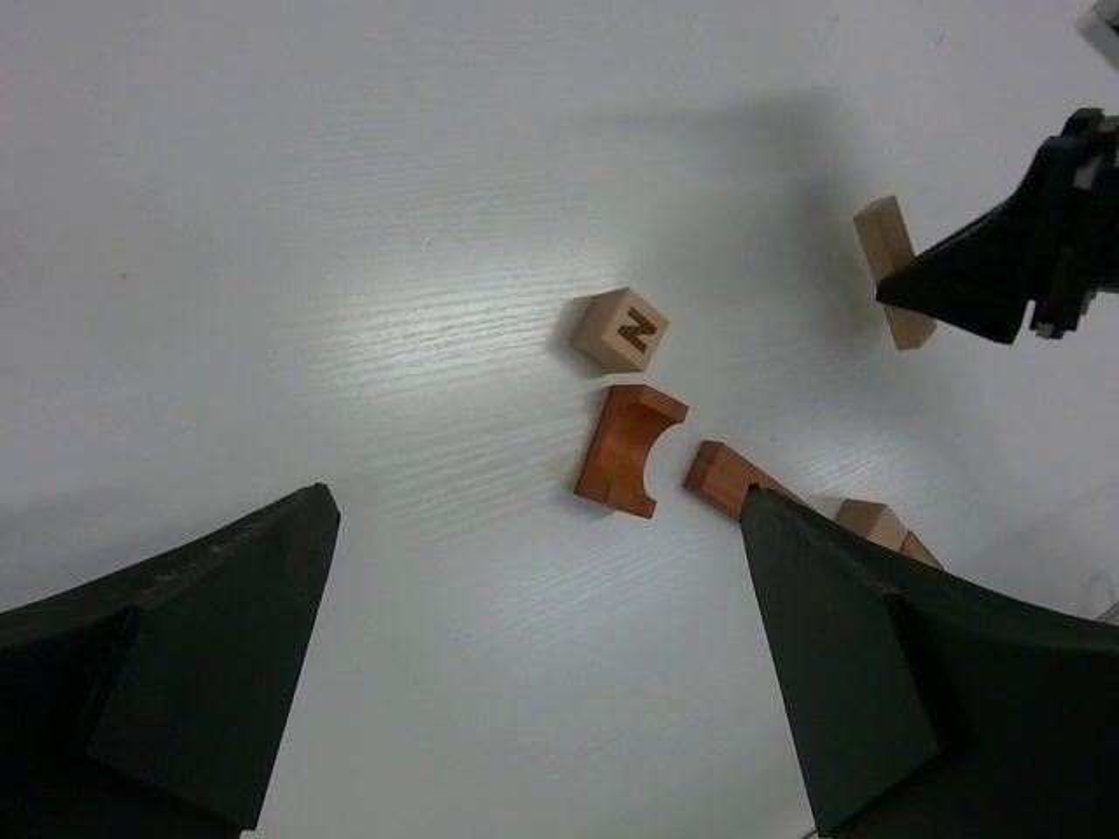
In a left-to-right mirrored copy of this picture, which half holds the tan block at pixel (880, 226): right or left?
left
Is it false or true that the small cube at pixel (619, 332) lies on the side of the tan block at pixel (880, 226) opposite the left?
false
